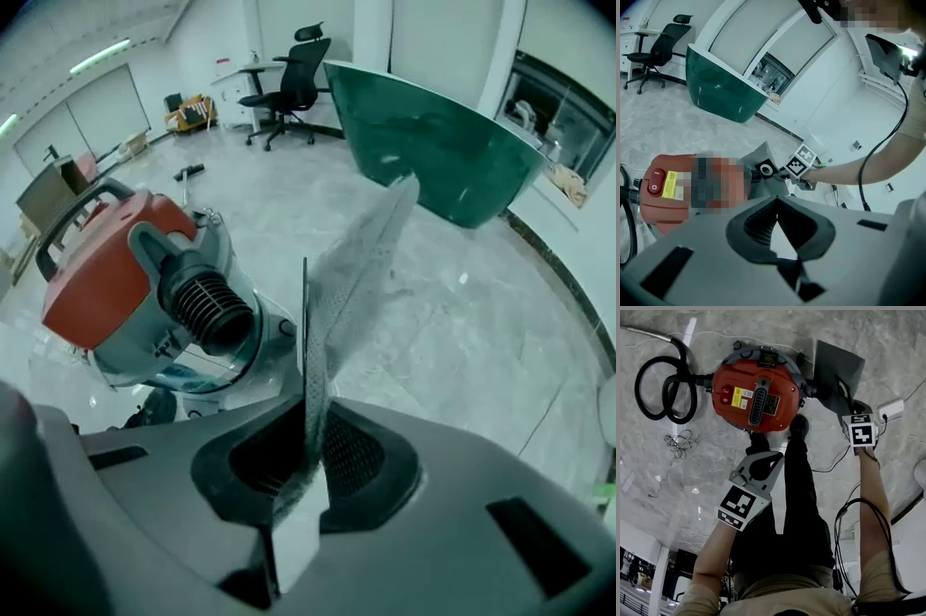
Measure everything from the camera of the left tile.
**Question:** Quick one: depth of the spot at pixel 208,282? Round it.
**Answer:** about 0.13 m

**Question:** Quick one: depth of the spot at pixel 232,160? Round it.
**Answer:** about 1.20 m

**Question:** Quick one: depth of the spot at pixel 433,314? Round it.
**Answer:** about 0.53 m

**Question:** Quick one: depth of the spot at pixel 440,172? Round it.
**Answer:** about 0.60 m

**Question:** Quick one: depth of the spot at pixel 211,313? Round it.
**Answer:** about 0.12 m

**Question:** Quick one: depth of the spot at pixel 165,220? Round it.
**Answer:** about 0.15 m

